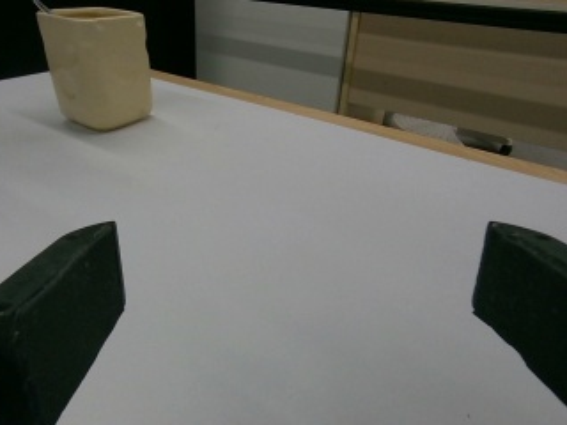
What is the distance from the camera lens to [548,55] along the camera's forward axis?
116.4 centimetres

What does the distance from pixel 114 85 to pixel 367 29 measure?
4.045 feet

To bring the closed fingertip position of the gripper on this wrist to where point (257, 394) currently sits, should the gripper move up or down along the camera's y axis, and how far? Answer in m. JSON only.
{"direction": "down", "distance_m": 0.072}

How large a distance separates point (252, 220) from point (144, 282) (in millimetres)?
90

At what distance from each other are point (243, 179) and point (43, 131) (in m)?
0.23

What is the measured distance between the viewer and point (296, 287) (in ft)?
0.74

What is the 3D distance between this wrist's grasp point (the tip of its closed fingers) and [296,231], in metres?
0.16

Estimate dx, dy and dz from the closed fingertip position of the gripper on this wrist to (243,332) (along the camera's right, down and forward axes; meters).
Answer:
(-0.023, 0.054, 0.081)

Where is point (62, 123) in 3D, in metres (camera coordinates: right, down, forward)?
(-0.244, -0.099, 0.412)

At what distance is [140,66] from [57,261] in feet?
1.27

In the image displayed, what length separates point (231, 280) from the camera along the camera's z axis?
0.737 feet

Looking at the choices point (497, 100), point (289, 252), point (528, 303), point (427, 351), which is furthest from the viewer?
point (497, 100)

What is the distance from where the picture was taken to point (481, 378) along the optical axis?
0.598 ft

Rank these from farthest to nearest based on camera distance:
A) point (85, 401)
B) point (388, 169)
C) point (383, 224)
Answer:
point (388, 169), point (383, 224), point (85, 401)

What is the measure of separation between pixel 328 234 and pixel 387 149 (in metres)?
0.17

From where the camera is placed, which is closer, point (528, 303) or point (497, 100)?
point (528, 303)

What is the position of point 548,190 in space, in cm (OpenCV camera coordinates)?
(23.3, -2.0, 35.0)

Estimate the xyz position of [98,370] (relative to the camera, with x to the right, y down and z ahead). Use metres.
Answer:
(-0.083, 0.071, 0.168)

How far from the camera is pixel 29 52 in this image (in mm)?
969

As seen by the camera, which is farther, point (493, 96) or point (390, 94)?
point (390, 94)

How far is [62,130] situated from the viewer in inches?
15.62

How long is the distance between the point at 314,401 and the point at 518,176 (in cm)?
31.1

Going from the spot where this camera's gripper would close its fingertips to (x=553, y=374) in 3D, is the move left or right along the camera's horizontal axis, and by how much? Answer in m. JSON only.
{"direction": "right", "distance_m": 0.046}

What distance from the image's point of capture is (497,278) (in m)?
0.08

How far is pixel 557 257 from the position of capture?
70 mm

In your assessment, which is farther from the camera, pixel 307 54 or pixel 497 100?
pixel 307 54

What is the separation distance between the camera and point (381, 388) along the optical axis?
0.17 m
